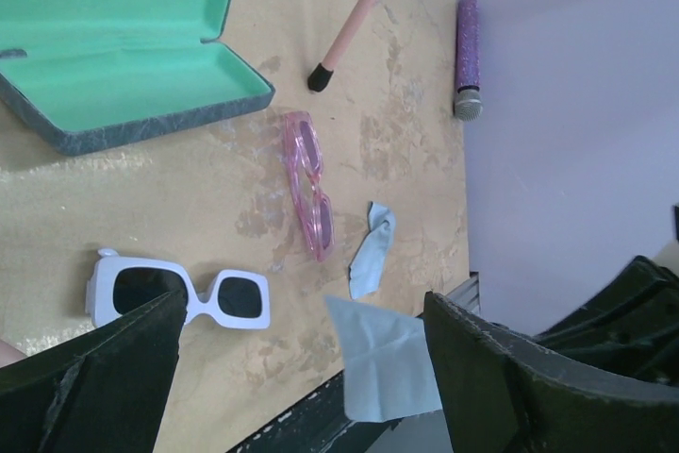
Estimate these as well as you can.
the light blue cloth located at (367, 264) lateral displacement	Right by 0.061 meters
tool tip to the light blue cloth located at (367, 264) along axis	0.225 meters
